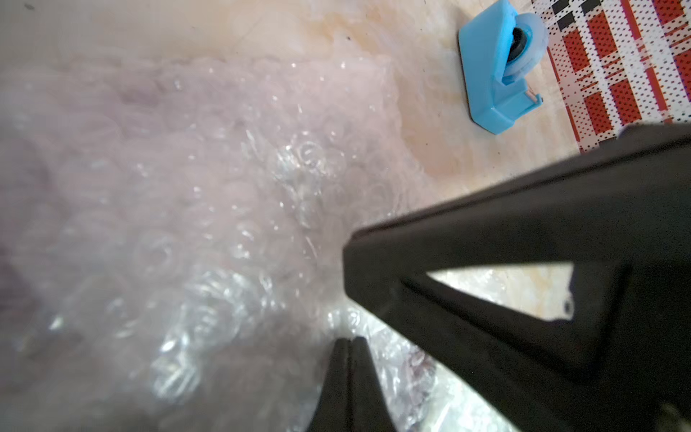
Estimate the camera's range to the blue tape dispenser at (499, 71). Answer: ~21 centimetres.
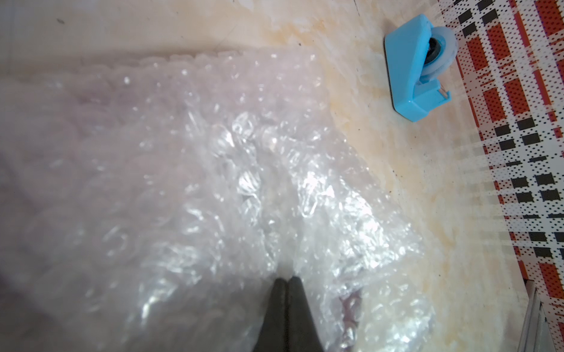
Estimate the camera's range to the blue tape dispenser at (411, 72). Answer: ~21 centimetres.
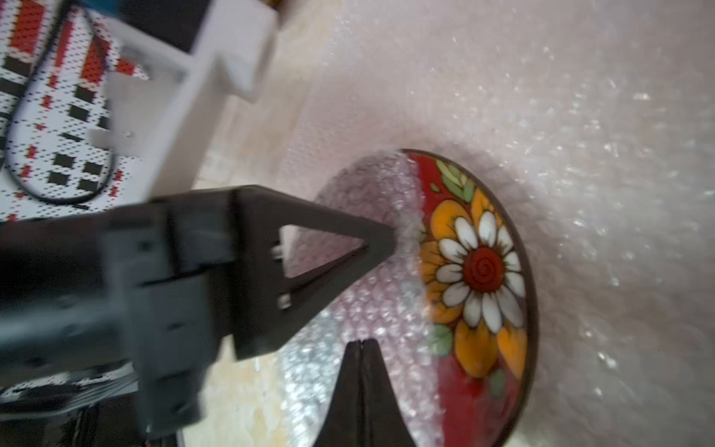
Estimate the camera's range to the dark-red flowered dinner plate at (479, 270). Answer: ~11 centimetres.
